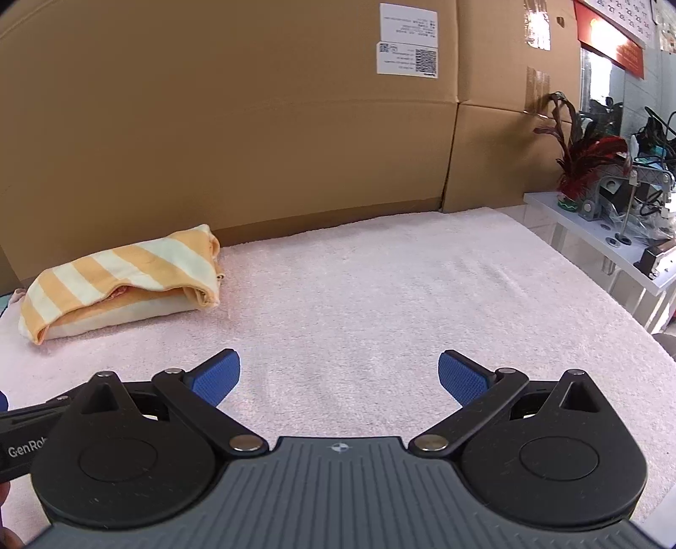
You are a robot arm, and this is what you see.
**Question:** The spot at pixel (375, 223) to the spot at pixel (303, 131), how far?
a. 15.0 cm b. 26.2 cm
**Answer:** a

**Question:** Who's closer to the camera, the spot at pixel (237, 79) or the spot at pixel (303, 131)?
a. the spot at pixel (303, 131) b. the spot at pixel (237, 79)
**Answer:** b

**Question:** Depth-wise, the spot at pixel (220, 498) or the spot at pixel (375, 223): which comes first?
a. the spot at pixel (375, 223) b. the spot at pixel (220, 498)
**Answer:** b

